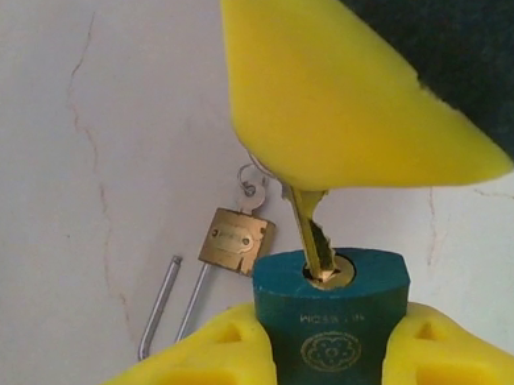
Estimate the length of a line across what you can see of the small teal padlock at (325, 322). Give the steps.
True size ≈ 2.4 cm
Edges: (262, 326), (400, 318)
Size in pixels = √((400 − 262)² + (326 − 318)²) = 138 px
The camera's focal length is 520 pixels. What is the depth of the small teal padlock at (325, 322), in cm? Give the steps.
Depth = focal length × true size / size in pixels = 520 × 2.4 / 138 = 9.0 cm
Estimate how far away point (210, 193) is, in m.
0.26
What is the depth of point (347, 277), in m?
0.09
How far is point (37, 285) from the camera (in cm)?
27.3
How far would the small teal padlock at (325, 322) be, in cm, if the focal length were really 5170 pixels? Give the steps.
Depth = focal length × true size / size in pixels = 5170 × 2.4 / 138 = 89.9 cm
